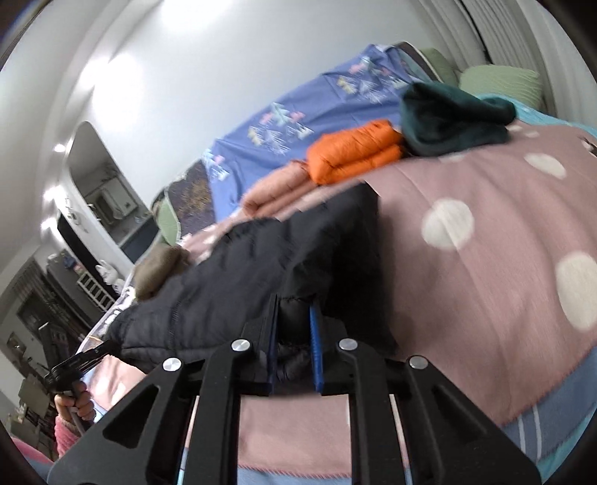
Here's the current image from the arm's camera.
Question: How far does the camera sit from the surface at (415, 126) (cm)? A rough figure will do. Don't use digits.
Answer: thirty-three centimetres

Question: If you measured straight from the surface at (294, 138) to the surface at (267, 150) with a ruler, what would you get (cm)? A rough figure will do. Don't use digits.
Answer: eighteen centimetres

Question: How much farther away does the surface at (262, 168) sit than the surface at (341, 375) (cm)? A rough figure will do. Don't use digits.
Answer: one hundred twenty centimetres

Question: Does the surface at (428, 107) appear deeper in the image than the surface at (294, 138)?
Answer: no

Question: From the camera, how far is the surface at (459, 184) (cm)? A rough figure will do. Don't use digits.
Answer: twenty-four centimetres

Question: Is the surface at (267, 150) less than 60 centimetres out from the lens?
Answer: no

